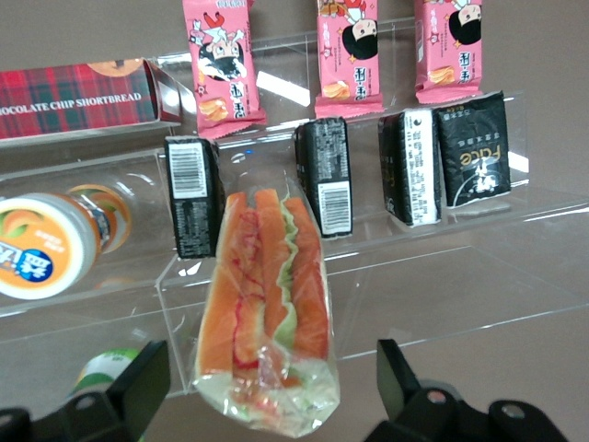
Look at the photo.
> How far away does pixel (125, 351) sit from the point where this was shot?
It's roughly 21.5 cm from the lens.
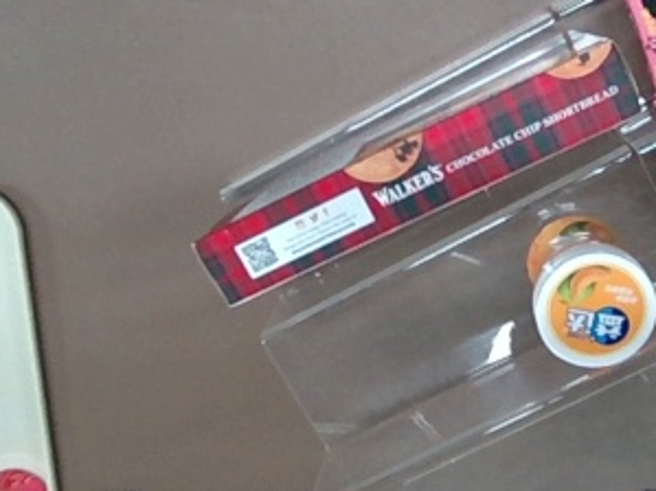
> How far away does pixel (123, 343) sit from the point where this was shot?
It's roughly 60.3 cm from the lens.
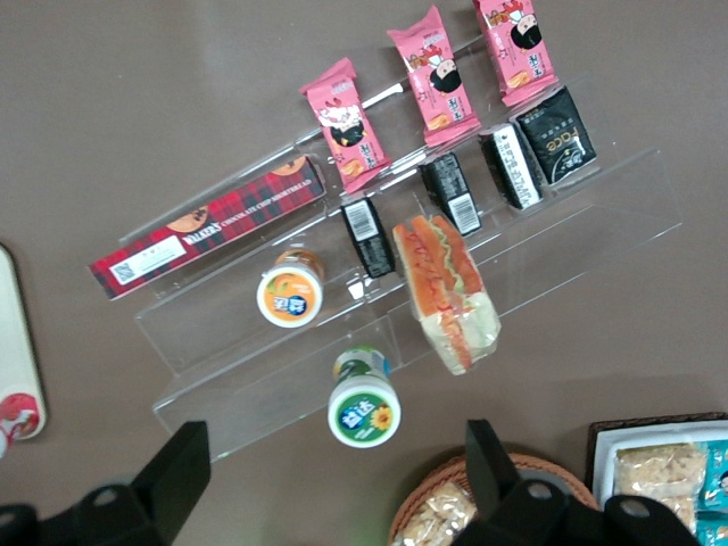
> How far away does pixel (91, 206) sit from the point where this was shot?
It's roughly 51.5 cm from the lens.
